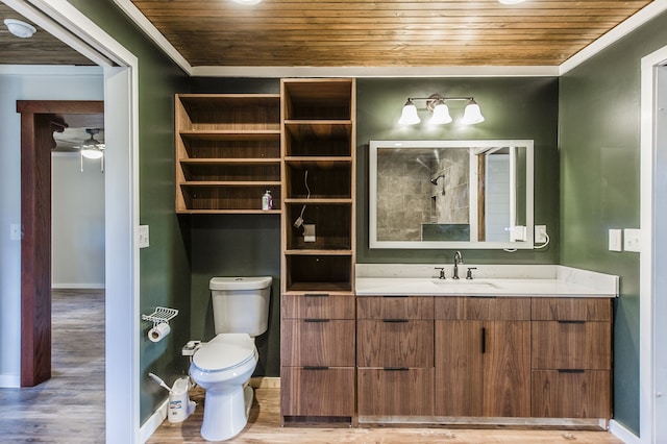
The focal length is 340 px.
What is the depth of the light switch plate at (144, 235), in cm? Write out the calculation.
Edges: (144, 224), (144, 248)
Actual size ≈ 13.5 cm
Size in pixels = 248 - 224 = 24 px
Depth = focal length · actual size / size in pixels = 340 · 13.5 / 24 = 191.2 cm
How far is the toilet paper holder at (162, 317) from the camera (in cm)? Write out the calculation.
Edges: (142, 319), (178, 310)
Actual size ≈ 22.4 cm
Size in pixels = √((178 - 142)² + (319 - 310)²) = 37 px
Depth = focal length · actual size / size in pixels = 340 · 22.4 / 37 = 205.8 cm
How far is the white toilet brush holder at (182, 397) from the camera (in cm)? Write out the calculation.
Edges: (183, 377), (181, 422)
Actual size ≈ 28.8 cm
Size in pixels = √((183 - 181)² + (422 - 377)²) = 45 px
Depth = focal length · actual size / size in pixels = 340 · 28.8 / 45 = 217.6 cm
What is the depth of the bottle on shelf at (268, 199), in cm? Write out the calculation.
Edges: (267, 189), (267, 210)
Actual size ≈ 15.0 cm
Size in pixels = 210 - 189 = 21 px
Depth = focal length · actual size / size in pixels = 340 · 15.0 / 21 = 242.9 cm
